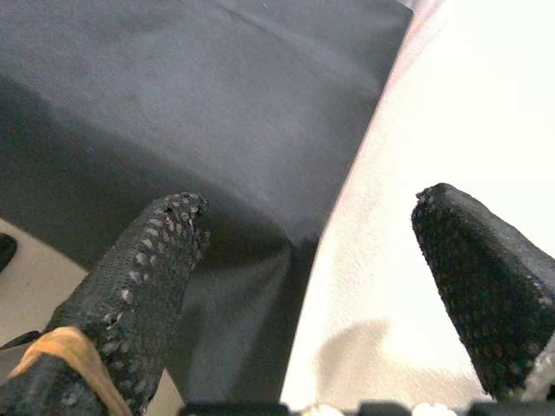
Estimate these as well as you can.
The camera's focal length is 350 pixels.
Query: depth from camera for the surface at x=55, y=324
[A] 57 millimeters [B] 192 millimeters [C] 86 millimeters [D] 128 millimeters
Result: [A]
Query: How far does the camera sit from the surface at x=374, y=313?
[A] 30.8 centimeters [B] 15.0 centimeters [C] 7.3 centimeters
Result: [B]
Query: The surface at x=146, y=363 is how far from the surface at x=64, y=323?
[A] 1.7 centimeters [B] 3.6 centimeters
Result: [A]
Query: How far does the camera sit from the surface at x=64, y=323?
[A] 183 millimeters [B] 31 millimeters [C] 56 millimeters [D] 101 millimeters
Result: [C]
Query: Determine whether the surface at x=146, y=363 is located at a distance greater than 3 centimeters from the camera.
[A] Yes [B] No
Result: [A]
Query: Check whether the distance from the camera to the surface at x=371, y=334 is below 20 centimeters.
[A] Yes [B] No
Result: [A]
